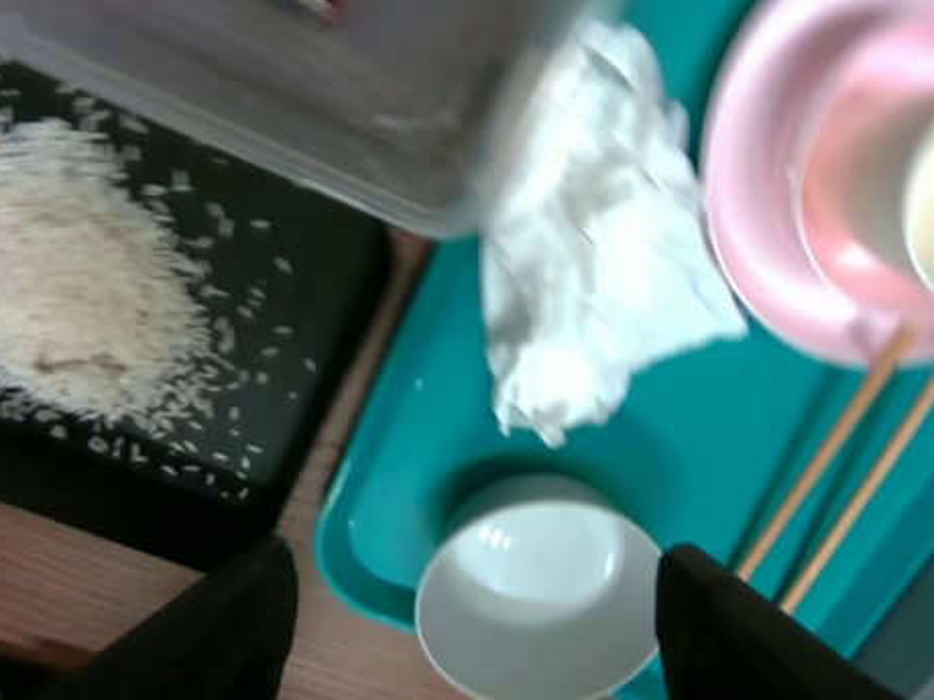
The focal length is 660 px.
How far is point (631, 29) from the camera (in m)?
0.257
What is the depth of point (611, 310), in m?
0.288
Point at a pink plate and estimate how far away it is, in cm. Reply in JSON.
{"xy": [829, 1], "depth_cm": 26.0}
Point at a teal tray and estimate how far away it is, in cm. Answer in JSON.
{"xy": [696, 456], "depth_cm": 33.6}
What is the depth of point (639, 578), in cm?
33.2
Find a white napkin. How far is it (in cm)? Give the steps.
Pixel: (607, 296)
Edge pixels: (482, 261), (701, 199)
Apparent size = √((701 - 482)² + (261 - 199)²) = 228 px
True size ≈ 9.6 cm
Distance from the camera = focal length · true size / apparent size = 660 · 9.6 / 228 = 27.8 cm
